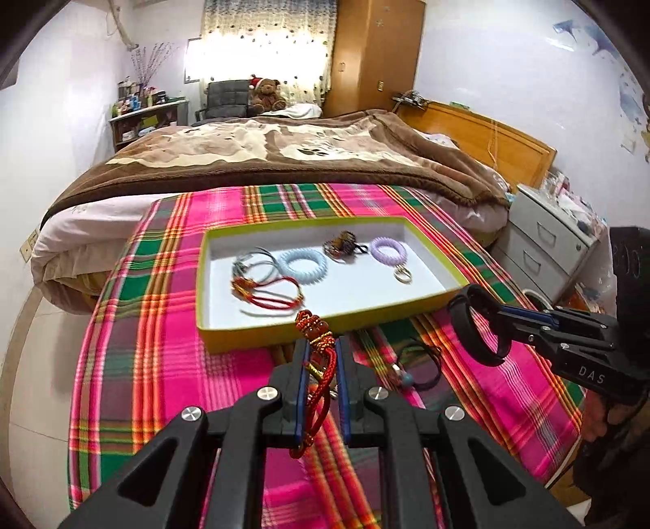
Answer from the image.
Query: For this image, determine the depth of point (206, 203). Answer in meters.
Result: Depth: 0.383 metres.
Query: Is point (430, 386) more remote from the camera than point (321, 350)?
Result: yes
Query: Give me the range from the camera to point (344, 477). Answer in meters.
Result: Depth: 0.131 metres.
